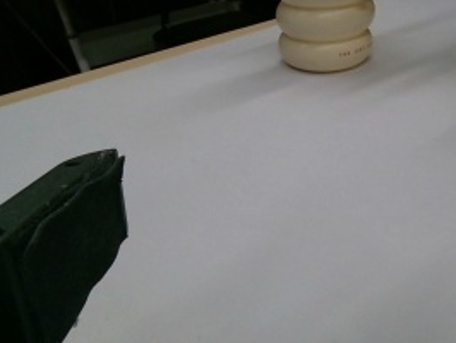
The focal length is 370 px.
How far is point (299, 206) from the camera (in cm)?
23.3
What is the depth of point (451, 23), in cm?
51.3
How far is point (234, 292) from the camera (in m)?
0.185
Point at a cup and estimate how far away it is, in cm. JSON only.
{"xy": [324, 14], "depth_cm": 35.5}
